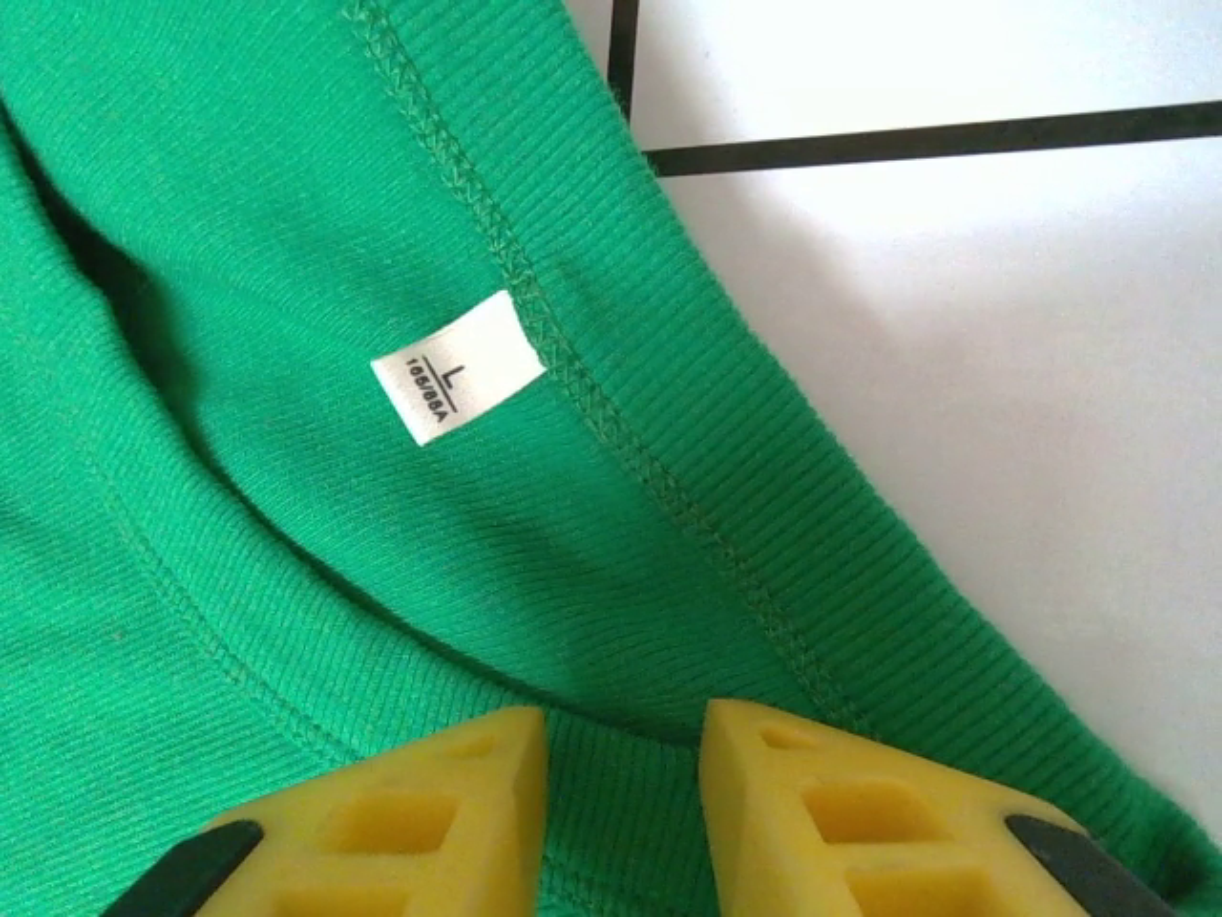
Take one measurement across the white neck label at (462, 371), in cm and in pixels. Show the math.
Physical span ≈ 1.3 cm
Opposite edges: (439, 330), (484, 411)
Span in the image = √((484 - 439)² + (411 - 330)²) = 93 px
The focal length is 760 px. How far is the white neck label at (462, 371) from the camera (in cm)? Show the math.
Depth = focal length · physical span / span in the image = 760 · 1.3 / 93 = 10.6 cm
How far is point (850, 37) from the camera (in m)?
0.095
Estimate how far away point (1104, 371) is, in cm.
8.4
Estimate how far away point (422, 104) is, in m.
0.096
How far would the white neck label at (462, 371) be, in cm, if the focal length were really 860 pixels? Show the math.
Depth = focal length · physical span / span in the image = 860 · 1.3 / 93 = 12.0 cm
